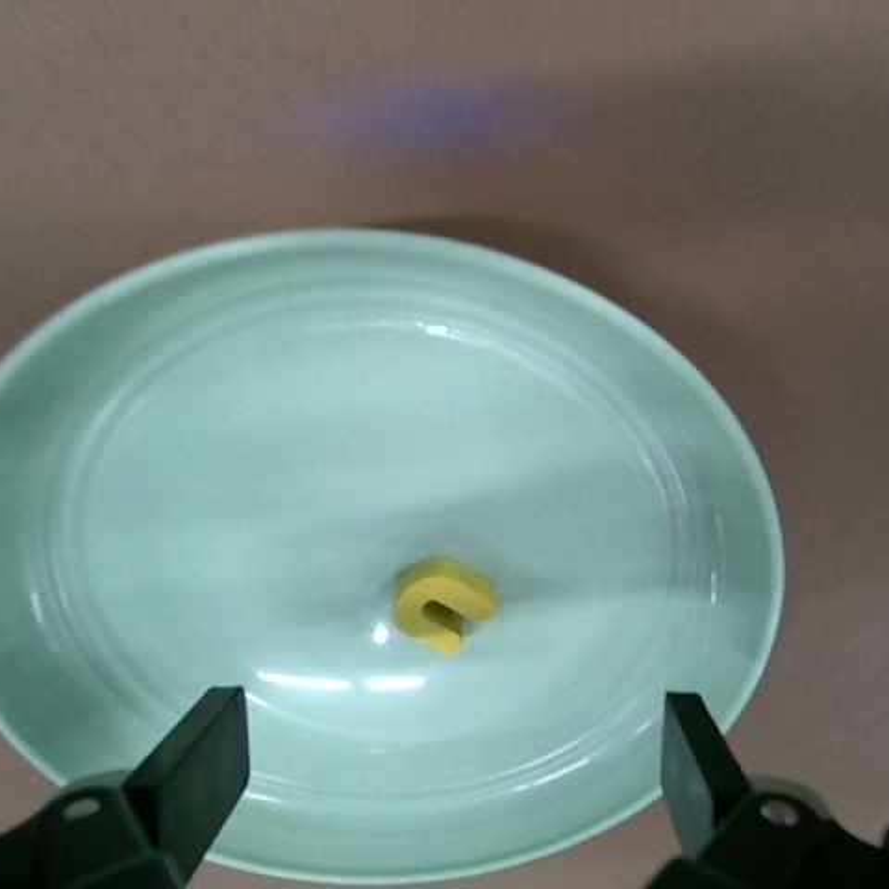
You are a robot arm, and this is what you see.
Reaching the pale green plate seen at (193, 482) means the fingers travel 65 millimeters to the left, 50 millimeters up and 16 millimeters forward.
